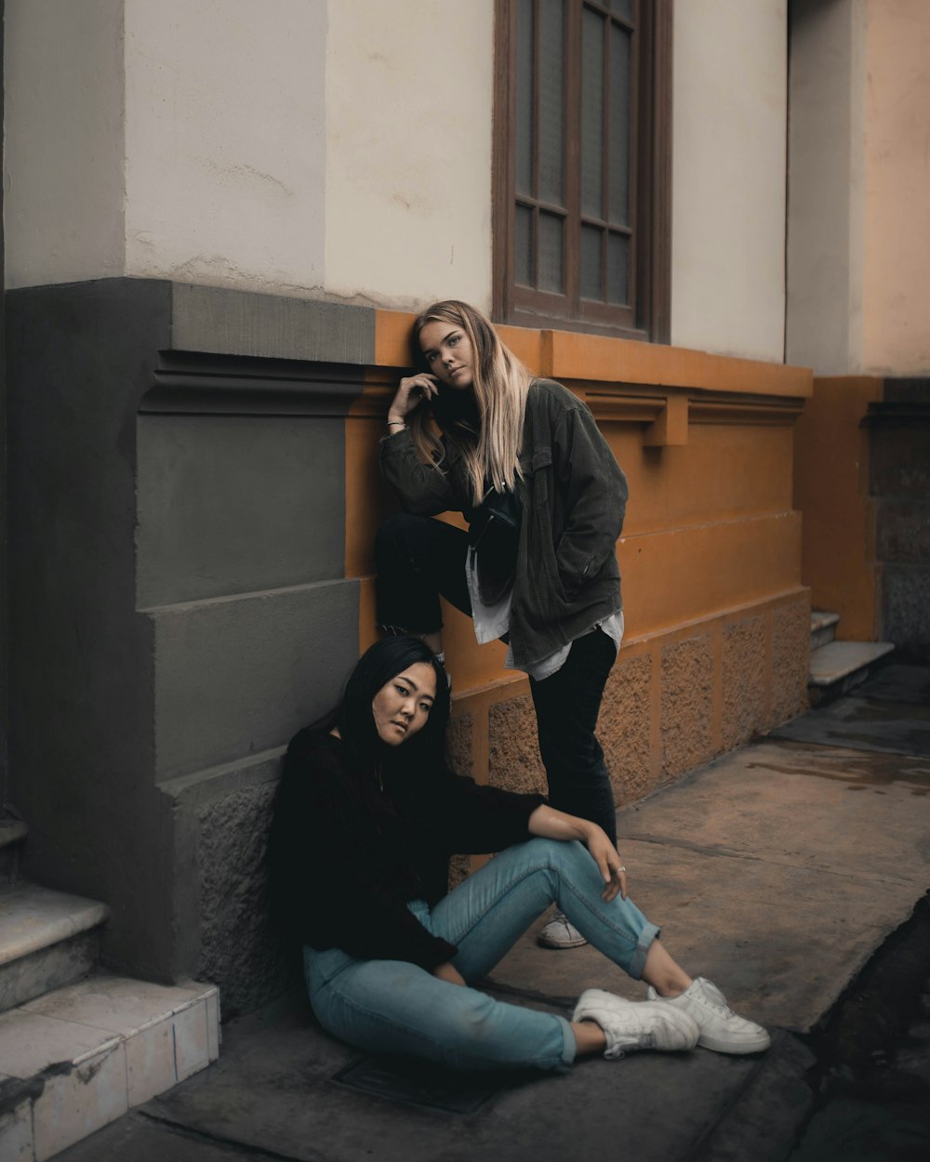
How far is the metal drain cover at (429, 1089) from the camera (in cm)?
311.1
